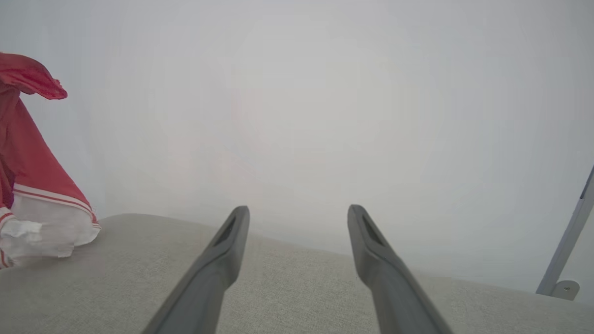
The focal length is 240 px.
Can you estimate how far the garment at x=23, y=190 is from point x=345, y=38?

approximately 58 centimetres

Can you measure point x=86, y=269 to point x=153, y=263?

approximately 11 centimetres

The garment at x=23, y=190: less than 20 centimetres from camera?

no

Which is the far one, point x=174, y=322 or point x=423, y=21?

point x=423, y=21

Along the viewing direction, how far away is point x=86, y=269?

approximately 39 centimetres

